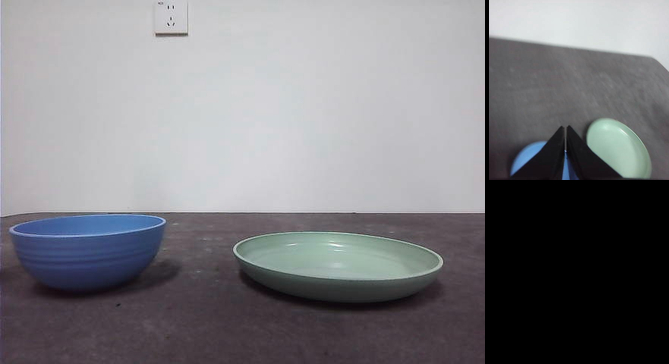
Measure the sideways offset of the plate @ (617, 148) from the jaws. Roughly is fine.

The side-to-side move that centers the gripper on the plate @ (617, 148) is 153 mm to the right.

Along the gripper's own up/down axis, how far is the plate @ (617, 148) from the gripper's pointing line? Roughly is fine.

In the gripper frame, the vertical correction needed to align with the plate @ (617, 148) is 269 mm down.

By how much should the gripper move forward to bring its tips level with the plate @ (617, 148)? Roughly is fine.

The fingertips would come level with the plate @ (617, 148) after a forward move of 311 mm.

